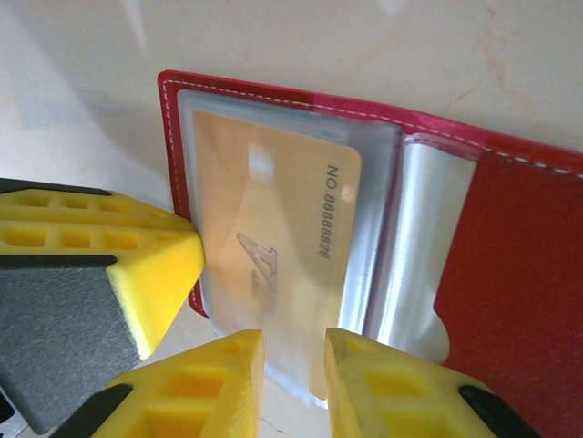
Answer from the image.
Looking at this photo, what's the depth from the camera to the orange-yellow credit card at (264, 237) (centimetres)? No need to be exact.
Roughly 10 cm.
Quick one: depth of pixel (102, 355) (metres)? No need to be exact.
Looks like 0.10 m.
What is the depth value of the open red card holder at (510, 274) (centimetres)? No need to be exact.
I'd say 7 cm.
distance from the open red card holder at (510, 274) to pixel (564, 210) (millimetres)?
Approximately 16 mm.
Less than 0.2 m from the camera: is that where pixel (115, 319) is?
yes
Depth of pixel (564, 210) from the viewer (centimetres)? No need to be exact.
The depth is 6 cm.
